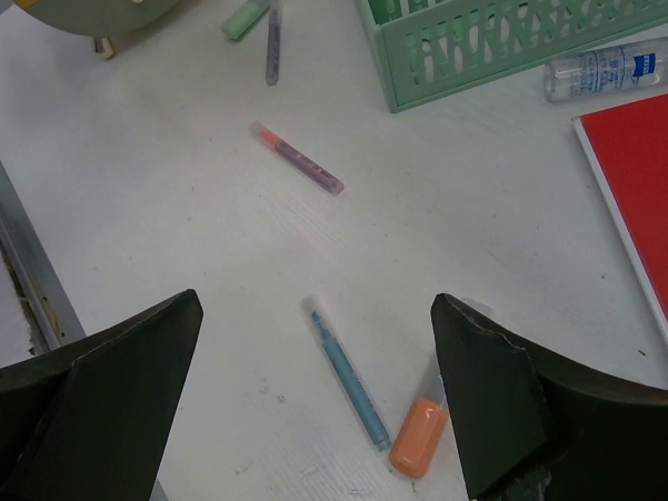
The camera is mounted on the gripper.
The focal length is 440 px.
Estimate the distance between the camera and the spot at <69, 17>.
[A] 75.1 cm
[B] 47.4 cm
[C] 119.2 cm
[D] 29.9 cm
[B]

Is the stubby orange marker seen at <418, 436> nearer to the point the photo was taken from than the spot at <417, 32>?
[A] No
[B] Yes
[B]

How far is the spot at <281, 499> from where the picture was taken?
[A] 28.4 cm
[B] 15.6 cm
[A]

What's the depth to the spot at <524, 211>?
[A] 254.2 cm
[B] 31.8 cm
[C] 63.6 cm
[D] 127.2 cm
[B]

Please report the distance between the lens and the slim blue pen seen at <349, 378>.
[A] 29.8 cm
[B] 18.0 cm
[A]

